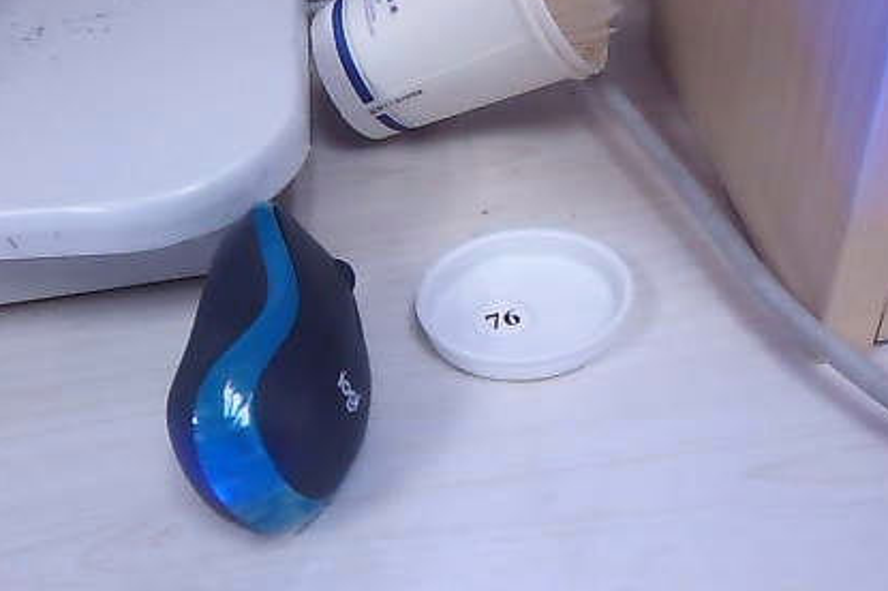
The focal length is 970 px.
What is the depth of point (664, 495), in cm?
25.5
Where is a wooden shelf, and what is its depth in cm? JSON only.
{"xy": [833, 99], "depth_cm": 24.1}
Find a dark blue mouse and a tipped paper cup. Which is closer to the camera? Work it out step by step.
Dark blue mouse: at (272, 388), depth ≈ 22.9 cm
Tipped paper cup: at (458, 3), depth ≈ 32.6 cm
Depths: 22.9 < 32.6
Answer: dark blue mouse
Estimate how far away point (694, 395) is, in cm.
27.7
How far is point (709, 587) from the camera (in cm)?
23.4
